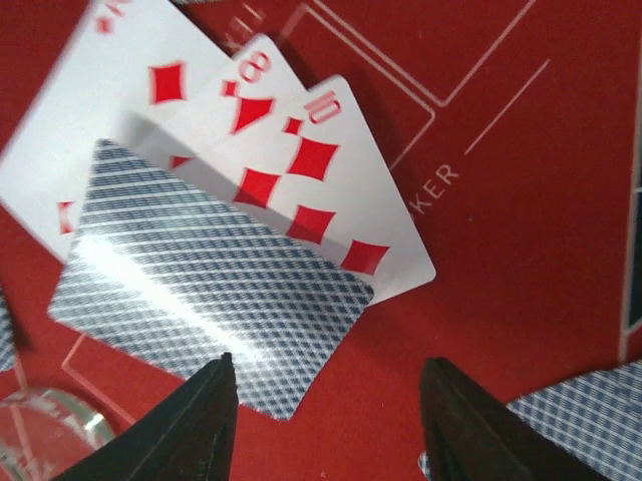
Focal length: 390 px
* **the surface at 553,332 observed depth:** 0.110 m
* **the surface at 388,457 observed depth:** 0.129 m
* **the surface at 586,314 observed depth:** 0.108 m
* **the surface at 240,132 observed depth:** 0.107 m
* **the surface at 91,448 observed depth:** 0.143 m
